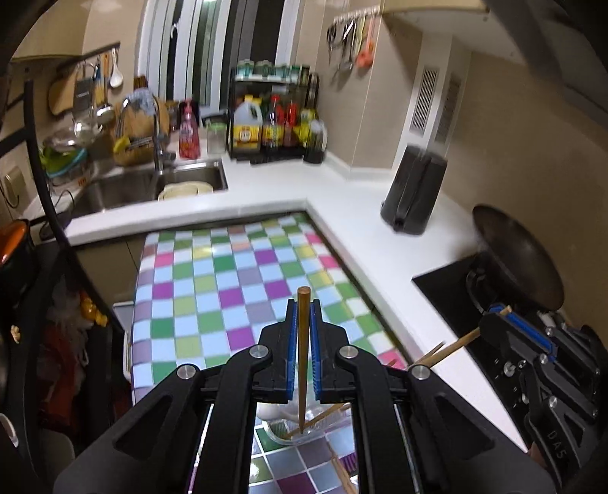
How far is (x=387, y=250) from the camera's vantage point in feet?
1.871

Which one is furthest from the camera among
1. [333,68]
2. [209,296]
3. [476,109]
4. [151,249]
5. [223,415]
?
[333,68]

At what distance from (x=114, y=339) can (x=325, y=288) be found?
84.1 centimetres

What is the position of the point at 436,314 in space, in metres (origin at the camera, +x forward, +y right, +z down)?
(0.425, 0.278, 0.141)

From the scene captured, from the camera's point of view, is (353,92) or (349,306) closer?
(349,306)

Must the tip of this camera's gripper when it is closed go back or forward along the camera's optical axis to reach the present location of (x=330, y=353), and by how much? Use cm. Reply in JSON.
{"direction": "back", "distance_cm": 4.9}

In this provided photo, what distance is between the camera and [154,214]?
565 millimetres

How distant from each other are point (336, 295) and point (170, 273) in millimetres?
379

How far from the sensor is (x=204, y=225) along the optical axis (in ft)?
2.043

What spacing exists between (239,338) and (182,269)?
218 mm

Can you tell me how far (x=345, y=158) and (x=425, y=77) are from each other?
1.589 ft

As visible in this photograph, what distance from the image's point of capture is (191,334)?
37.6 cm

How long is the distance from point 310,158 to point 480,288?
0.832m

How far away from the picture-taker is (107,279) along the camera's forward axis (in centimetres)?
59.0

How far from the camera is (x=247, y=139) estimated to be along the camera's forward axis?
89.4 cm

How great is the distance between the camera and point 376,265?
0.521 m

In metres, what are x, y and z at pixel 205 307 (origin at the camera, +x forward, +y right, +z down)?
(0.426, -0.198, 0.120)

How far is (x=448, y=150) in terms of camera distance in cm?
77.2

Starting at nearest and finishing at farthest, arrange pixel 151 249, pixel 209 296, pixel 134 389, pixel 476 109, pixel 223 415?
pixel 223 415, pixel 134 389, pixel 209 296, pixel 151 249, pixel 476 109

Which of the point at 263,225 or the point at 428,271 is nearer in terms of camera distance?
the point at 428,271

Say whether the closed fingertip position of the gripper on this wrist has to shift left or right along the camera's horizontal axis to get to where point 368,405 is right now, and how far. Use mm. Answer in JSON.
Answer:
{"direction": "right", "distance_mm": 18}

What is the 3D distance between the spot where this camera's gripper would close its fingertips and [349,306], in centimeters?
36.9

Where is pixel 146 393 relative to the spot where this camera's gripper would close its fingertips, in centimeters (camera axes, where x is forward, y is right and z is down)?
(13.3, -26.3, 20.7)

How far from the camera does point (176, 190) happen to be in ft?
2.617

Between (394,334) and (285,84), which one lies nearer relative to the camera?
(394,334)

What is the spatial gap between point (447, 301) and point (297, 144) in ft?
2.998

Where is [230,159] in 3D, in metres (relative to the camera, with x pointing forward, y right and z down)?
(0.936, -0.322, -0.383)
